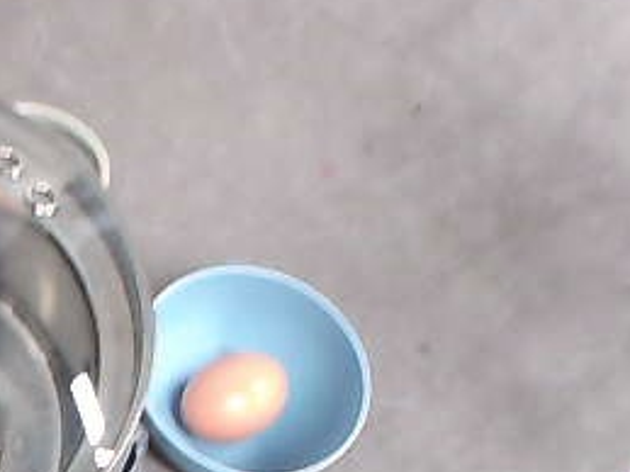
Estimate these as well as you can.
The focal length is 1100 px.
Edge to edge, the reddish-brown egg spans 0.05 m.
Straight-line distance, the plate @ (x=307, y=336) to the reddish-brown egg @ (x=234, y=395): 0.05 m.
